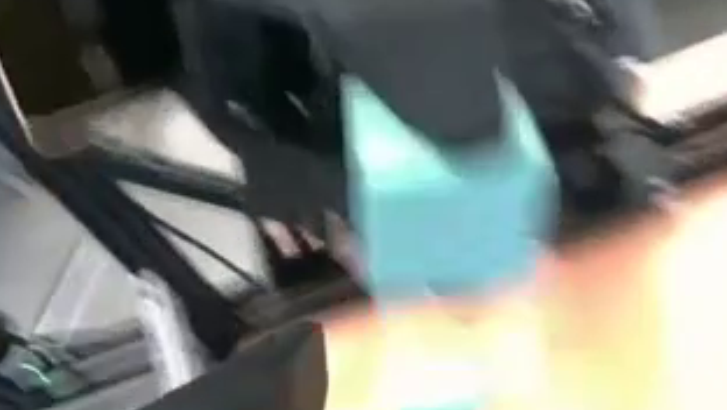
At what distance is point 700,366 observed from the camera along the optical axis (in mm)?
439

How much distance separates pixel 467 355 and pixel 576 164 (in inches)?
6.64

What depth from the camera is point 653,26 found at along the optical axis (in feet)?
7.558

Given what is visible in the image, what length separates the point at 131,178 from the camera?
60.1 centimetres

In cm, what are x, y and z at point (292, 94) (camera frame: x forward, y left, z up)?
(20.6, 1.8, 2.9)

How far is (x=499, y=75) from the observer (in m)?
0.131

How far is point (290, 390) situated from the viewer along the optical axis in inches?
3.70

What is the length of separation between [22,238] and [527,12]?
3366 mm

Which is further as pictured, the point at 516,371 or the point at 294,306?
the point at 294,306

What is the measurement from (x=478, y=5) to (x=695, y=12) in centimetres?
241.8

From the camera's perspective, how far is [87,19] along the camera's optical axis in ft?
0.668

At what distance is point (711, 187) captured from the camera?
544 millimetres

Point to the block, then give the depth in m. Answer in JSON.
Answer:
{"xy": [448, 187], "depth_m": 0.126}

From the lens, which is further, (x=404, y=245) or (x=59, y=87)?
(x=59, y=87)

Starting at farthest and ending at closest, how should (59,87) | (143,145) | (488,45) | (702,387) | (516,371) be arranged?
(143,145)
(516,371)
(702,387)
(59,87)
(488,45)

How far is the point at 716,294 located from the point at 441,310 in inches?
8.52

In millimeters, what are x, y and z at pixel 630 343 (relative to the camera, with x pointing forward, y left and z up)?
(480, -179, -93)

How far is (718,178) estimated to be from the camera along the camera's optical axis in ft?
1.801
